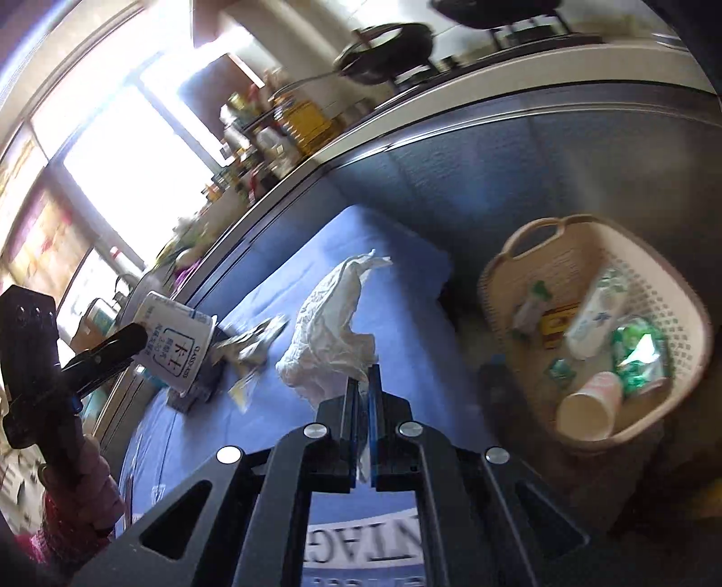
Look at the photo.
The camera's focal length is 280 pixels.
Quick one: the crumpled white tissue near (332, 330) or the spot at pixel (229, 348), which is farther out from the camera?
the spot at pixel (229, 348)
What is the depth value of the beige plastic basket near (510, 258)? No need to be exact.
13in
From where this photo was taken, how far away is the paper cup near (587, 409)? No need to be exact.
8in
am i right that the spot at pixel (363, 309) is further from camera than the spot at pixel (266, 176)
no
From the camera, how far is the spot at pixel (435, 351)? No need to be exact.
8in
